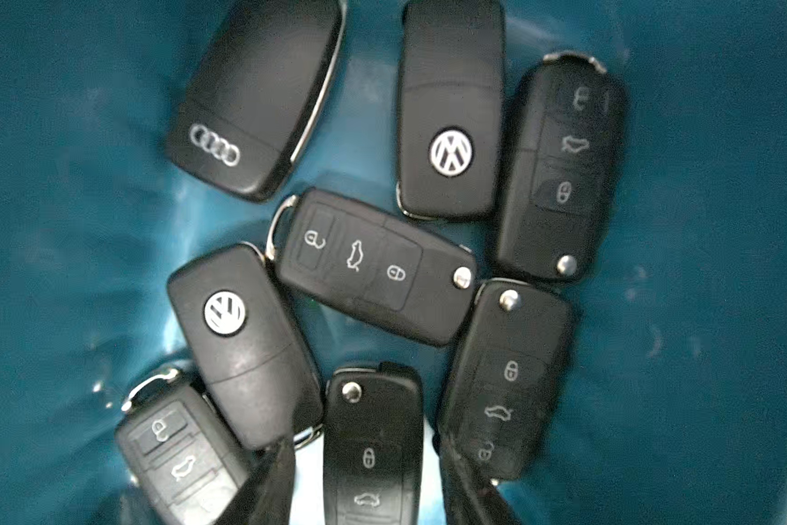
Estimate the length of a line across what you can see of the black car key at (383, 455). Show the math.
True size ≈ 3.0 cm
Edge pixels: (324, 455), (422, 455)
Apparent size = 422 - 324 = 98 px
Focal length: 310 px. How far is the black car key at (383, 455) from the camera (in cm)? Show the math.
Distance = focal length * true size / apparent size = 310 * 3.0 / 98 = 9.5 cm
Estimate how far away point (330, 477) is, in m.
0.095
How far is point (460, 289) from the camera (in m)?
0.090
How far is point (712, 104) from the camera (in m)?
0.075
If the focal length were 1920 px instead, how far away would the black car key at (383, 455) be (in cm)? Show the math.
Distance = focal length * true size / apparent size = 1920 * 3.0 / 98 = 58.8 cm
